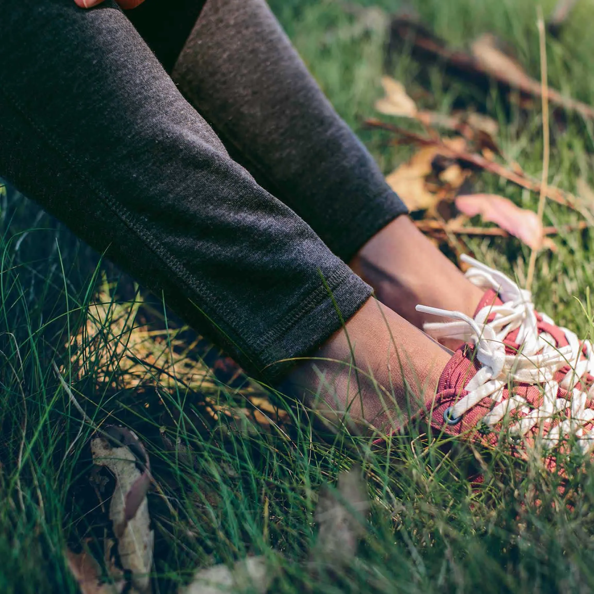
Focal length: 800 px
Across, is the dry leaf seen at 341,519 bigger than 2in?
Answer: Nope
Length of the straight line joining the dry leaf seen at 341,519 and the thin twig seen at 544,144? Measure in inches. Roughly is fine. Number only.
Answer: 20
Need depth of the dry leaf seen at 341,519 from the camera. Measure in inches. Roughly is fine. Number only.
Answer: 20
